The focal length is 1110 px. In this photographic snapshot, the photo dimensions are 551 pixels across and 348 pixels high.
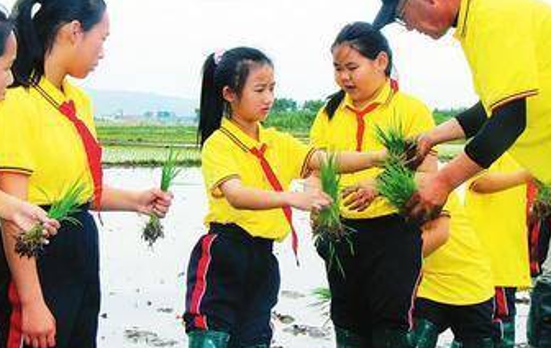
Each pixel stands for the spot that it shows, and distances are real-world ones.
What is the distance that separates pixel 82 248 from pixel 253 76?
1.28m

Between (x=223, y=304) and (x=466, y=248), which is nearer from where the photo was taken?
(x=223, y=304)

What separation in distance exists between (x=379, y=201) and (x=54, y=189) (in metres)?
1.82

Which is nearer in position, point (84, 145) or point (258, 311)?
point (84, 145)

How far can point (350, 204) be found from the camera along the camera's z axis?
5.21 m

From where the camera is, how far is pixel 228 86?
16.4 ft

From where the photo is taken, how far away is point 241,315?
5.00 metres

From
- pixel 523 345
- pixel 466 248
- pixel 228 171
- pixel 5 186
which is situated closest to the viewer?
pixel 5 186

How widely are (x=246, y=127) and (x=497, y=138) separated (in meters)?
1.32

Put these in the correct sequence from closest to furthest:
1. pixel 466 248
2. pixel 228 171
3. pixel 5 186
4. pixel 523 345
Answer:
pixel 5 186 < pixel 228 171 < pixel 466 248 < pixel 523 345

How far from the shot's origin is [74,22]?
163 inches

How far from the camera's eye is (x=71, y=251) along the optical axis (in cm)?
403

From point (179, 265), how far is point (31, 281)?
310 inches

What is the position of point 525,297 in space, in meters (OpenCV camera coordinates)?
(2.39, 1.18, 10.60)

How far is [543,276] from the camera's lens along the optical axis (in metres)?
4.33

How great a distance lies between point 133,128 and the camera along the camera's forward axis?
187 ft

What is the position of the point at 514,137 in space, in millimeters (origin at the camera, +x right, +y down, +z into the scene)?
(883, -136, 4129)

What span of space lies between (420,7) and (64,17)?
1.37m

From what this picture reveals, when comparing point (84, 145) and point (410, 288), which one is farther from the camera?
point (410, 288)

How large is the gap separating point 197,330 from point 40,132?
49.9 inches

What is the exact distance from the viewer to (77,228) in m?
4.04

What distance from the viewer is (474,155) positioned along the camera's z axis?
4210mm

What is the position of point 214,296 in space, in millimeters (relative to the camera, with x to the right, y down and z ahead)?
(-269, 535, 4833)
